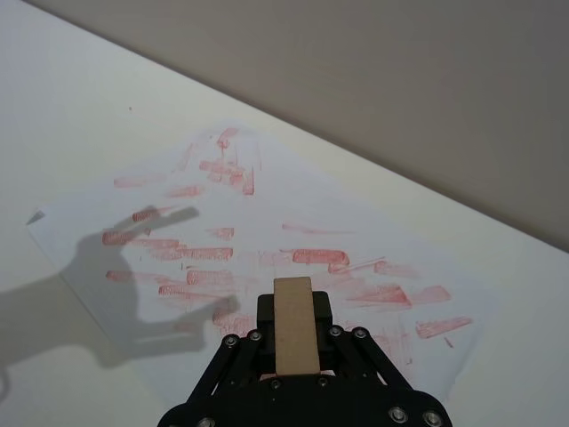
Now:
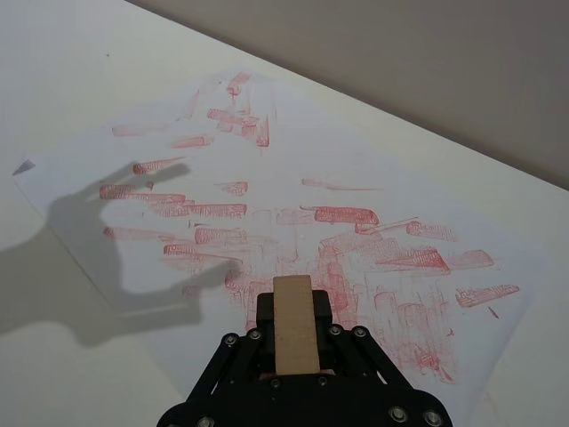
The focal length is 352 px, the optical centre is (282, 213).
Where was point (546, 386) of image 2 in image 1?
[492, 408]
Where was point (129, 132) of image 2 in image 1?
[130, 183]
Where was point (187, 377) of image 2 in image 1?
[177, 404]
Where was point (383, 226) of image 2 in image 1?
[353, 266]
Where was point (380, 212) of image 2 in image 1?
[351, 253]
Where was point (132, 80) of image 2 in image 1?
[133, 135]
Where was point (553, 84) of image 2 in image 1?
[495, 141]
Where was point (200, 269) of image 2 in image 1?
[191, 308]
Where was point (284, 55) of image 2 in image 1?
[269, 109]
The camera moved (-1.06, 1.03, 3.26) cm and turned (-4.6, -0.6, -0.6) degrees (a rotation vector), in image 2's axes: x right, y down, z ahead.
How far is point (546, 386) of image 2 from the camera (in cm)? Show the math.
Same point in image 1: (492, 408)
Lens distortion: small
Corrected for the turn = (492, 408) rotated by (4.6, 0.6, 0.6) degrees = (487, 376)
Parallax in x = 487 - 546 = -59 px
Pixels from centre = 487 - 282 = 205 px
Depth = (focal length × move right - pixels from centre × move ahead) / parallax = (352 × (-1.06) - 205 × 3.26) / (-59) = (-373.12 - 668.3) / (-59) = -1041.42 / (-59) = 17.7 cm
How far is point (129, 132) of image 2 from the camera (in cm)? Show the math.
Same point in image 1: (130, 183)
Lens distortion: small
Corrected for the turn = (130, 183) rotated by (4.6, 0.6, 0.6) degrees = (133, 153)
Parallax in y = 153 - 132 = 21 px
Pixels from centre = 153 - 213 = -60 px
Depth = (focal length × move down - pixels from centre × move ahead) / parallax = (352 × 1.03 - (-60) × 3.26) / 21 = (362.56 - (-195.6)) / 21 = 558.16 / 21 = 26.6 cm
